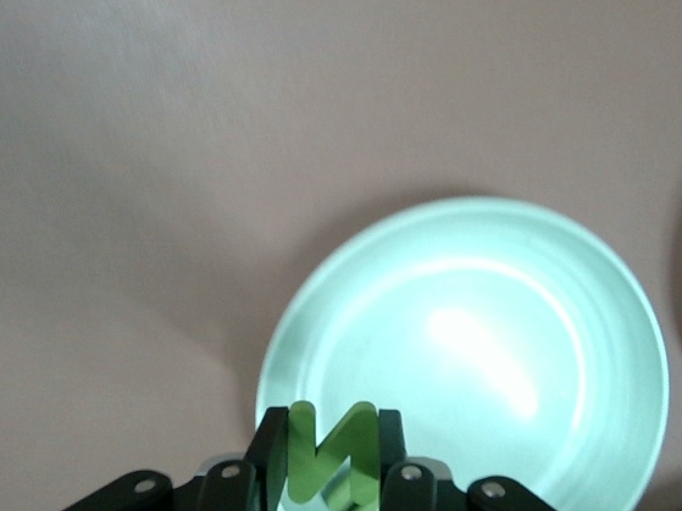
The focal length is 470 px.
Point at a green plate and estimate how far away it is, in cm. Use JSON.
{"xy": [476, 315], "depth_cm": 23.5}
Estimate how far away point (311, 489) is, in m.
0.15
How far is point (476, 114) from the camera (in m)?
0.23
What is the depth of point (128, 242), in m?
0.21
